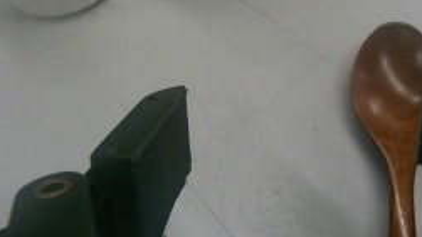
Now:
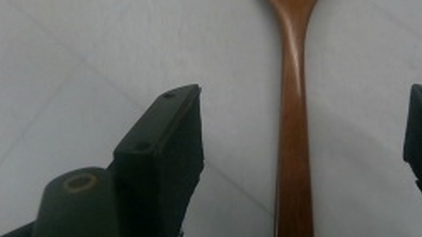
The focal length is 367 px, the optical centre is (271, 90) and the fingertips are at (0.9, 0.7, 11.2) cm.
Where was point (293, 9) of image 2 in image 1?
[399, 155]
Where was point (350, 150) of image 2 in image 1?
out of view
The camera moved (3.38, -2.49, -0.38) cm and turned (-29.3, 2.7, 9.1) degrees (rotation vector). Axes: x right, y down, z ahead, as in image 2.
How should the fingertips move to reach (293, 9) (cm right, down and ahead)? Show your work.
In image 1: (399, 155)
Lens distortion: small
Corrected for the turn = (399, 155) rotated by (29.3, -2.7, -9.1) degrees = (380, -58)
Shift in x = 380 - 293 = 87 px
Pixels from centre = 380 - 271 = 109 px
Depth = (focal length * move right - pixels from centre * move ahead) / shift = (367 * 3.38 - 109 * (-0.38)) / 87 = (1240.46 - (-41.42)) / 87 = 1281.88 / 87 = 14.7 cm
Right of the camera = (x - centre x) * depth / focal length = (293 - 271) * 14.7 / 367 = 0.9 cm
Down from the camera = (y - centre y) * depth / focal length = (9 - 90) * 14.7 / 367 = -3.2 cm
Offset = (right, down, depth) - fingertips = (0.9, -3.2, 14.7) - (0.9, 0.7, 11.2) = (0.0, -3.9, 3.5) cm
Is that point where the fingertips would close? no
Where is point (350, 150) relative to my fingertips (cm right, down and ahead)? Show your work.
In image 1: out of view, so can't triangulate
Estimated depth ≈ 14.6 cm
Right of the camera = (x - centre x) * depth / focal length = (350 - 271) * 14.6 / 367 = 3.1 cm
Down from the camera = (y - centre y) * depth / focal length = (150 - 90) * 14.6 / 367 = 2.4 cm
Offset = (right, down, depth) - fingertips = (3.1, 2.4, 14.6) - (0.9, 0.7, 11.2) = (2.2, 1.7, 3.4) cm
Is that point where the fingertips would close? no
